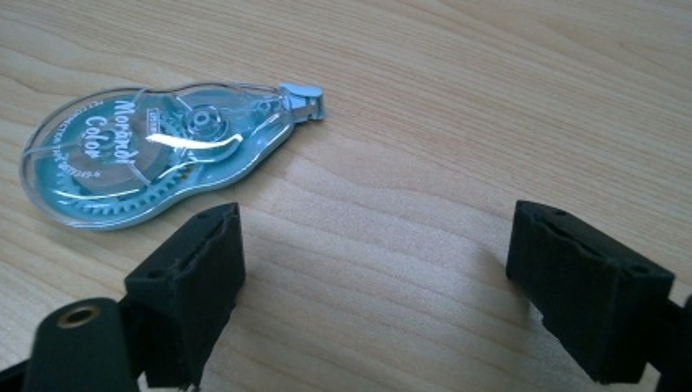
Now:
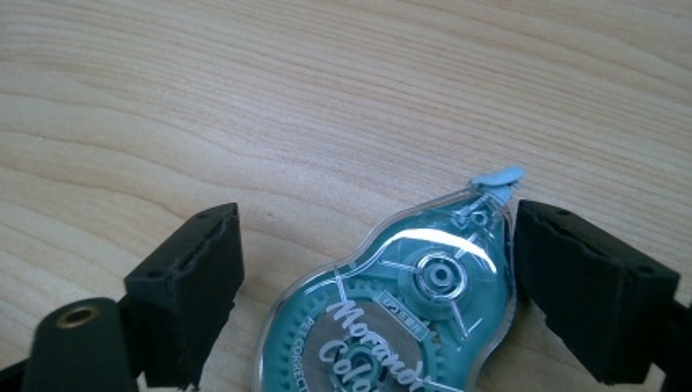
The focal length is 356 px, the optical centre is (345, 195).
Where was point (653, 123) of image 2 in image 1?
[423, 41]
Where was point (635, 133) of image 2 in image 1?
[407, 46]
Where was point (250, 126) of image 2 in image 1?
[108, 33]
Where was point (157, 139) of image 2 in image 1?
[28, 38]
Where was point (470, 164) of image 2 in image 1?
[272, 61]
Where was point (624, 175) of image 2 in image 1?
[388, 72]
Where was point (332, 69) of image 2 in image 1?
[186, 0]
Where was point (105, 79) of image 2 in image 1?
out of view
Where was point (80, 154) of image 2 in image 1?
out of view
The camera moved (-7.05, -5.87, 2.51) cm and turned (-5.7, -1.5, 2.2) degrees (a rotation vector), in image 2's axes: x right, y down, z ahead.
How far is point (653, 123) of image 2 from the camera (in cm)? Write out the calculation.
Match in image 1: (423, 41)
Lens distortion: small
Corrected for the turn = (423, 41) rotated by (5.7, 1.5, -2.2) degrees = (430, -8)
Disparity in x = 430 - 653 = -223 px
Pixels from centre = 430 - 345 = 85 px
Depth = (focal length * move right - pixels from centre * move ahead) / disparity = (356 * (-7.05) - 85 * 2.51) / (-223) = (-2509.8 - 213.35) / (-223) = -2723.15 / (-223) = 12.2 cm
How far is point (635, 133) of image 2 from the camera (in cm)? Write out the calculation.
Match in image 1: (407, 46)
Lens distortion: small
Corrected for the turn = (407, 46) rotated by (5.7, 1.5, -2.2) degrees = (413, -1)
Disparity in x = 413 - 635 = -222 px
Pixels from centre = 413 - 345 = 68 px
Depth = (focal length * move right - pixels from centre * move ahead) / disparity = (356 * (-7.05) - 68 * 2.51) / (-222) = (-2509.8 - 170.68) / (-222) = -2680.48 / (-222) = 12.1 cm
